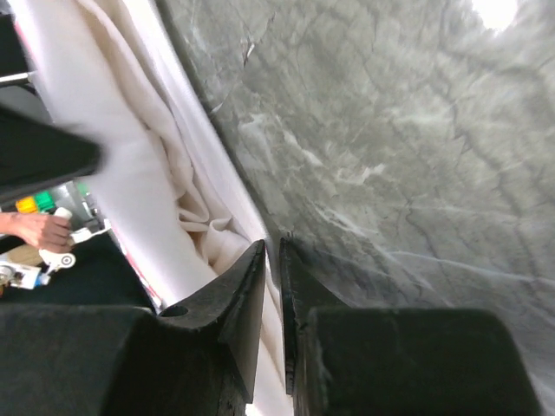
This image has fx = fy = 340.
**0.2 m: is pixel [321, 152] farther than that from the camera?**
no

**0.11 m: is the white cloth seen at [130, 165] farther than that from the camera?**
yes

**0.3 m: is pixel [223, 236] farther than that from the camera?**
no

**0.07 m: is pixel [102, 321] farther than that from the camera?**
no

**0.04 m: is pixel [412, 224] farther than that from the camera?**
yes

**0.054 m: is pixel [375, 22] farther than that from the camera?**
yes

